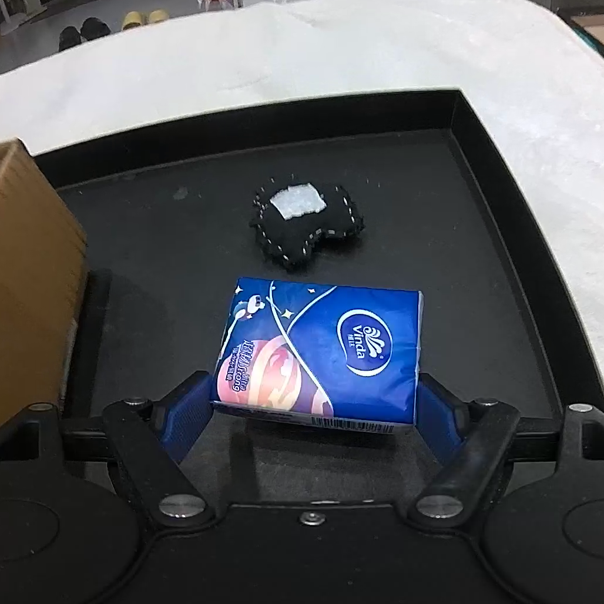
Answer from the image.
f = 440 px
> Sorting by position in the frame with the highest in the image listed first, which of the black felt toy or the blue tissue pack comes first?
the black felt toy
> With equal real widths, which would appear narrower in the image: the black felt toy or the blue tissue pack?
the black felt toy
